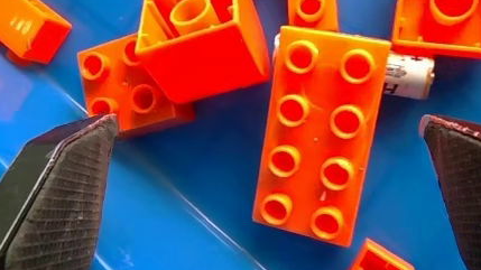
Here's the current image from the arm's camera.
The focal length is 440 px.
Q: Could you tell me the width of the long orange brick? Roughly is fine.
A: It's about 3 cm across.
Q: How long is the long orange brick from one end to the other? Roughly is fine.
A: Roughly 6 cm.
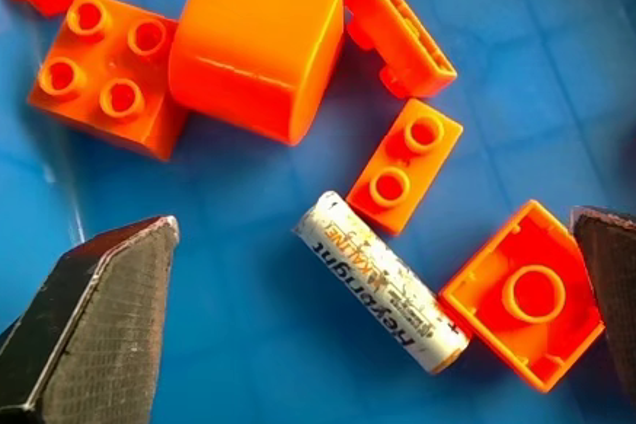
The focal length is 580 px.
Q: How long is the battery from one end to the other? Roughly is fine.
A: Roughly 5 cm.
